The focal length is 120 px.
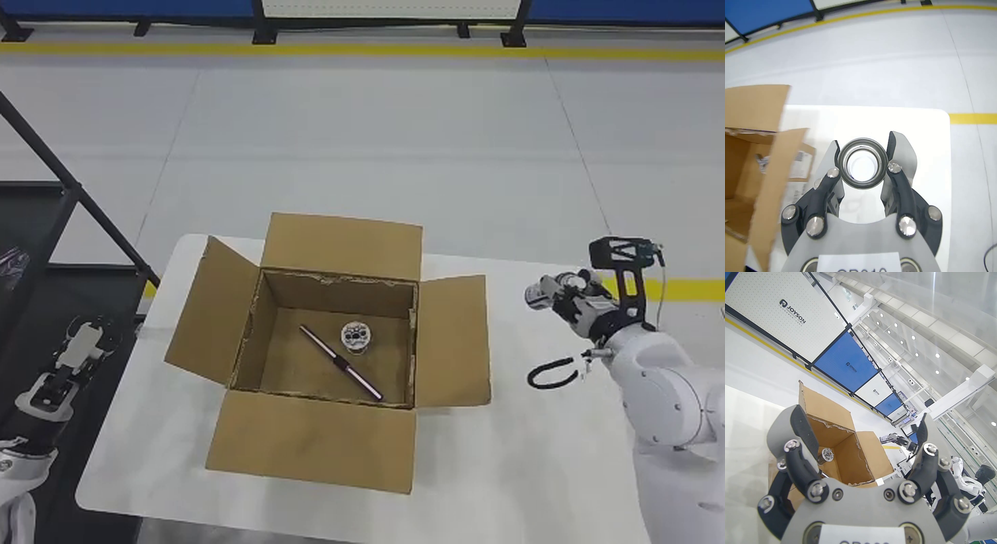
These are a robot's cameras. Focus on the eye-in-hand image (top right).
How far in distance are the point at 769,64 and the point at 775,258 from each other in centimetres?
202.4

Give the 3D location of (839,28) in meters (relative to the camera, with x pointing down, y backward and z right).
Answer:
(-1.359, -1.550, -0.281)

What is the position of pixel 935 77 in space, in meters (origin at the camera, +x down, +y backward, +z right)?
(-0.510, -1.050, 0.649)

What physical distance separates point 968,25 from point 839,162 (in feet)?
6.573

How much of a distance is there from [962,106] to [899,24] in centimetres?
120.3

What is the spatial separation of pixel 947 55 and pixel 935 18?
2.013ft

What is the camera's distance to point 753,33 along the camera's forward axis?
73.61 inches

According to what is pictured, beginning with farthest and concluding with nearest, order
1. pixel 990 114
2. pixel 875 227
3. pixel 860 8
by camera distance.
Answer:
1. pixel 860 8
2. pixel 990 114
3. pixel 875 227

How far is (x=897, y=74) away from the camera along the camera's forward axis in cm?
114.3

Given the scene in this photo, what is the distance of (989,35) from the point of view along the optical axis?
108.7 cm

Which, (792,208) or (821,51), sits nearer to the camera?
(792,208)

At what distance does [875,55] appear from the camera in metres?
1.275

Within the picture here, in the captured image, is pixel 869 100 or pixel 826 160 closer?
pixel 826 160

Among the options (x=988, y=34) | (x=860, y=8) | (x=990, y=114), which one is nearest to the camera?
(x=990, y=114)

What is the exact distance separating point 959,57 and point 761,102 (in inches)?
60.06

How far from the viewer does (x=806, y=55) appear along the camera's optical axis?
150.0 centimetres

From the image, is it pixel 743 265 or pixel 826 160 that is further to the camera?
pixel 743 265

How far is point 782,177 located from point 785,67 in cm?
174.8

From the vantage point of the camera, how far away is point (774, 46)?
1.717m

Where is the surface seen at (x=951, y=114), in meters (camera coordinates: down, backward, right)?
(-0.150, -0.897, 0.677)

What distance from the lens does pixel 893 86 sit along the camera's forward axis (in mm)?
1104

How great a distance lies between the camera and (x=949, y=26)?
4.003 feet

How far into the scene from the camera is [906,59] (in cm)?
117.8
